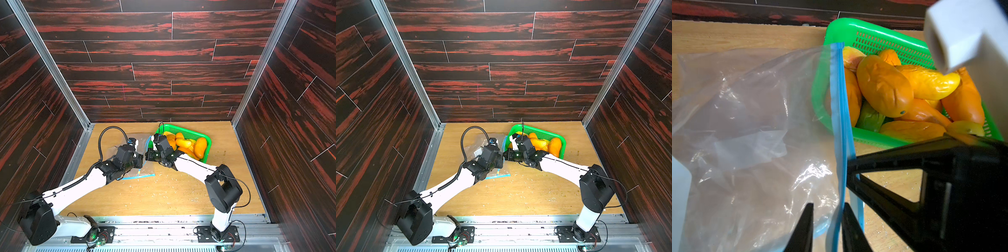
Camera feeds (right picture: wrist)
<question>In image terms, is the mangoes at pixel (883, 88) left of the end effector? (yes/no)</question>
<answer>no</answer>
<question>Along the approach axis only, how far from the fingertips to the green basket at pixel (869, 37)? Tell me briefly.</question>
<answer>319 mm along the approach axis.</answer>
<question>After a 90 mm push forward along its pointing axis, is the end effector still shy of the mangoes at pixel (883, 88)? (yes/no)</question>
<answer>yes</answer>
<question>In the camera on the hand, the green basket at pixel (869, 37) is how much up or down from the gripper center line? Tell me briefly.</question>
<answer>The green basket at pixel (869, 37) is 116 mm up.</answer>
<question>Lateral offset, tool tip to the green basket at pixel (869, 37)? Tell me briefly.</question>
<answer>103 mm to the right, approximately.</answer>
